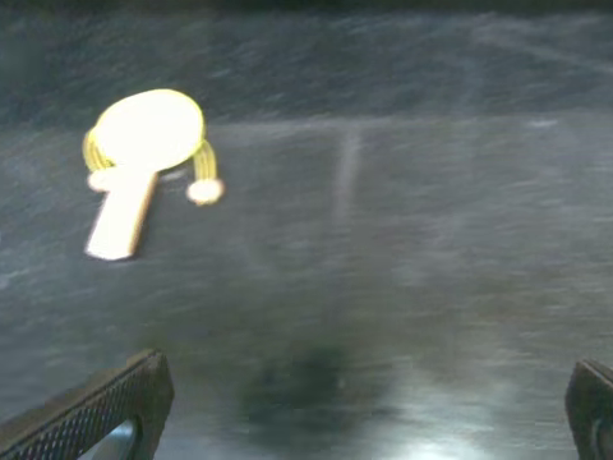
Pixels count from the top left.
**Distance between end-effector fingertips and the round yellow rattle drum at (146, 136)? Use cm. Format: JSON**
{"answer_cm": 20}

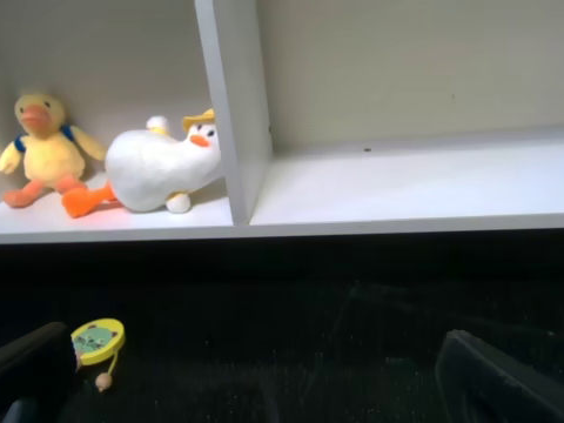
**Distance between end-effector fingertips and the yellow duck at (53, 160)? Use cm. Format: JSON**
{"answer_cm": 40}

